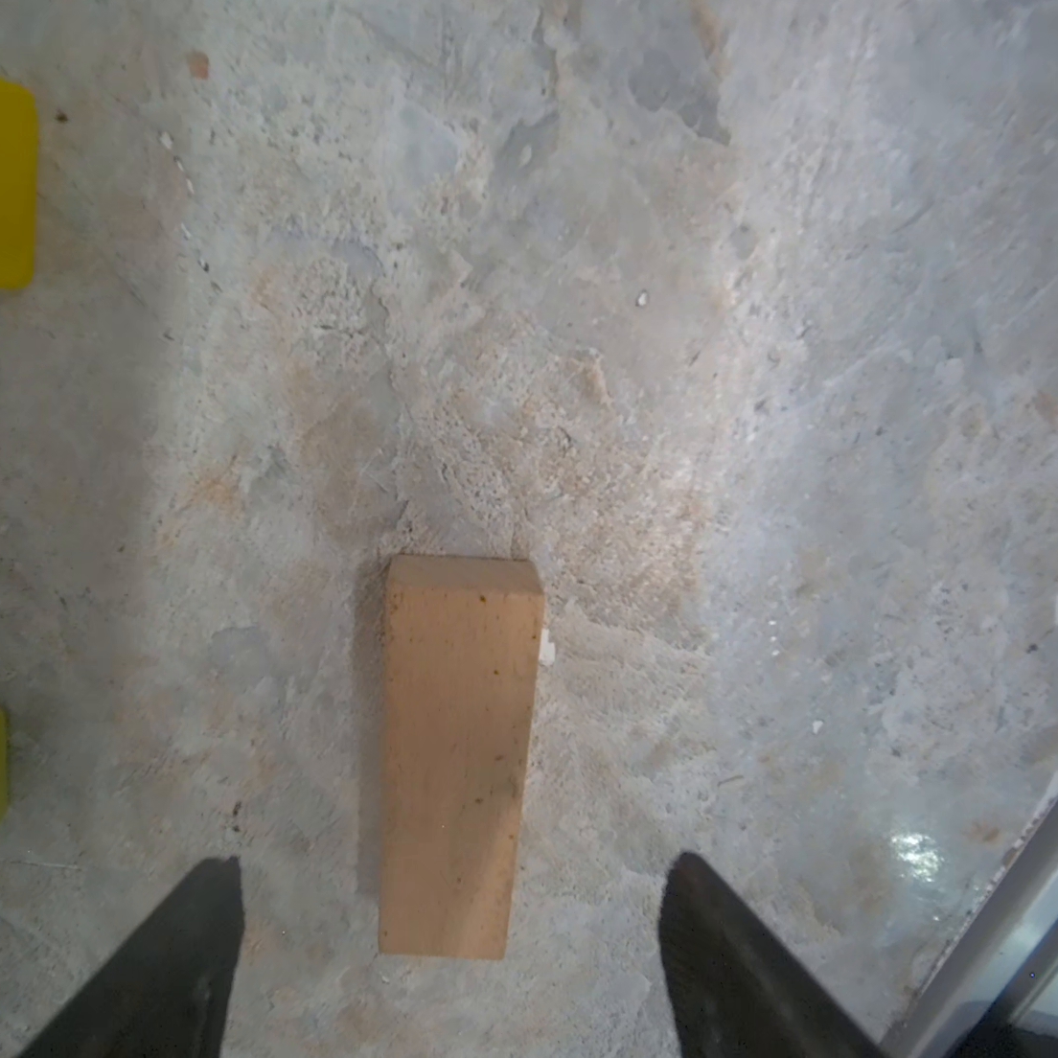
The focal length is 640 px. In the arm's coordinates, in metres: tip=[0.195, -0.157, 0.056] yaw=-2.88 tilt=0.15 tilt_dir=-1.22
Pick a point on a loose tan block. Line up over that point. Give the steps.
Loose tan block: pixel (458, 754)
Going straight down, the gripper lands at: (457, 730)
Error right in the picture ~ 0.000 m
Error up in the picture ~ -0.005 m
Picture right, in the arm's axes = (cos(yaw), sin(yaw)) = (cos(-2.88), sin(-2.88)) = (-0.966, -0.259)
Picture up, in the arm's axes = (-sin(yaw), cos(yaw)) = (0.259, -0.966)
Move = error right * picture right + error up * picture up = 0.000 * (-0.966, -0.259) + (-0.005) * (0.259, -0.966) = (-0.001, 0.005) m
Target = tip + move = (0.195, -0.157) + (-0.001, 0.005) = (0.194, -0.152) m
Distance to move = sqrt((-0.001)**2 + 0.005**2) = 0.005 m
Lined up before the move (within 0.02 m)? 0.005 < 0.02, so yes
